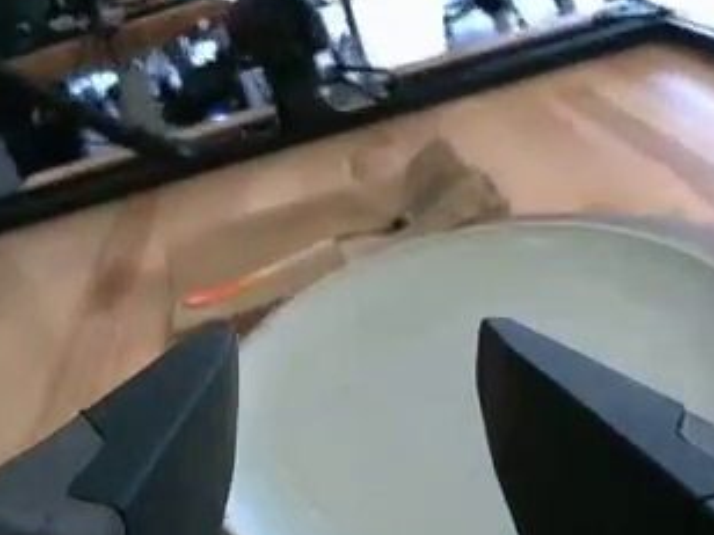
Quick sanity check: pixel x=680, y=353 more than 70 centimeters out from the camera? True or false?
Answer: False.
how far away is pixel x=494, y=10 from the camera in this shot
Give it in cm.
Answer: 347.2 centimeters.
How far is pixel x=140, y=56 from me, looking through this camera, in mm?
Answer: 2182 millimeters.
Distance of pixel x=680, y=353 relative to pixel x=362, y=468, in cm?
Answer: 15.2 centimeters.
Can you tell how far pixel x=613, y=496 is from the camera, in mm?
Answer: 73 millimeters.
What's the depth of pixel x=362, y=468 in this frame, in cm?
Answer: 33.9 centimeters.
